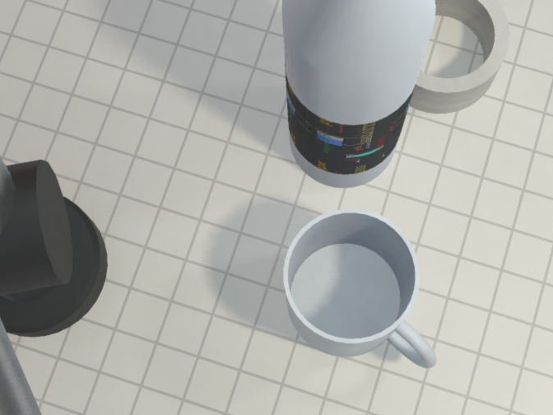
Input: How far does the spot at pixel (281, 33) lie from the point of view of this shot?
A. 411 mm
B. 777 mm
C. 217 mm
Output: B. 777 mm
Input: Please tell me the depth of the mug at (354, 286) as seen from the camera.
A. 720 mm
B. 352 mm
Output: A. 720 mm
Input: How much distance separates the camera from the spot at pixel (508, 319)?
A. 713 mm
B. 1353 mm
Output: A. 713 mm
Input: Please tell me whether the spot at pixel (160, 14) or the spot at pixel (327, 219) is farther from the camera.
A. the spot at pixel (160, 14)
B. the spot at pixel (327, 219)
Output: A. the spot at pixel (160, 14)
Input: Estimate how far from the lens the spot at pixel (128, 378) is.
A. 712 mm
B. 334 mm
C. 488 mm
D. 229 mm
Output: A. 712 mm
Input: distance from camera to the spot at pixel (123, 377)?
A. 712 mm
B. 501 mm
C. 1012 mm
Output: A. 712 mm
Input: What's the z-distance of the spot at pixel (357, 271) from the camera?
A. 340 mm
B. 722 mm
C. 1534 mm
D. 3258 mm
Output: B. 722 mm
